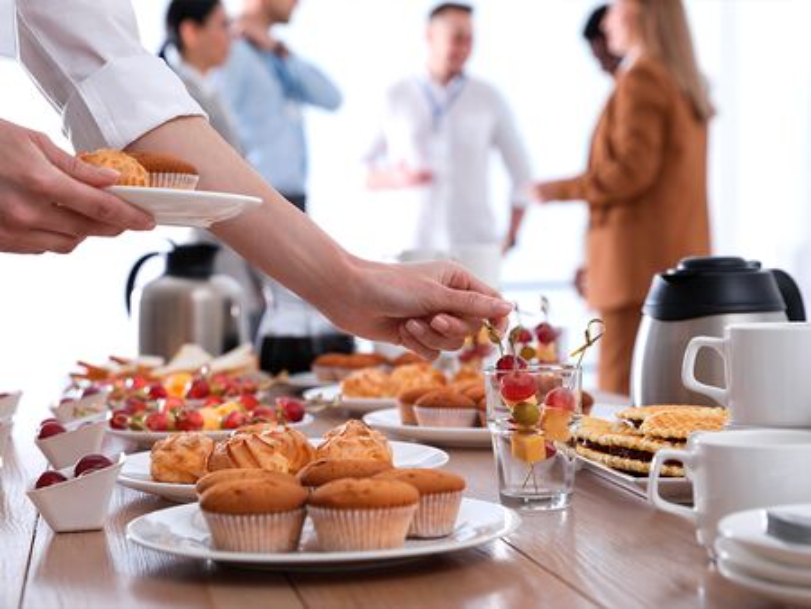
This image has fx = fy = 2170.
> Can u tell how long the glass tumbler located at (534, 433) is
approximately 0.3 ft
> What's the distance from my viewpoint to the pastry located at (620, 447)?
approximately 5.2 ft
> The plate of muffins located at (325, 519) — depth?
approximately 4.3 ft
> What's the grasp width for the glass tumbler located at (534, 433)?
approximately 0.2 ft
> Guess how far the glass tumbler located at (534, 433) is from the lens.
approximately 5.0 ft
